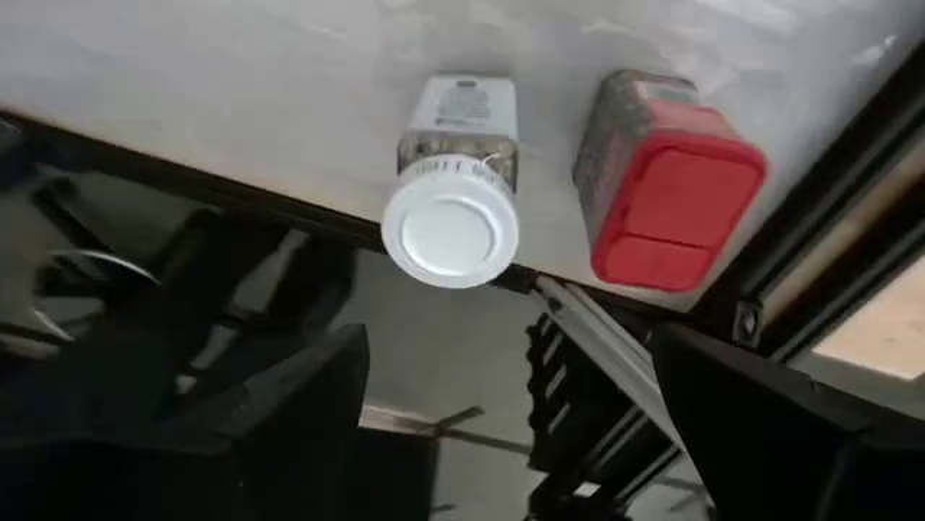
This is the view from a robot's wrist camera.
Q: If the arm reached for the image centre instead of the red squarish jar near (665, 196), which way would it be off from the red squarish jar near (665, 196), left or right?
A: left
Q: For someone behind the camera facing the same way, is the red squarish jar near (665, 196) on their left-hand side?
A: no
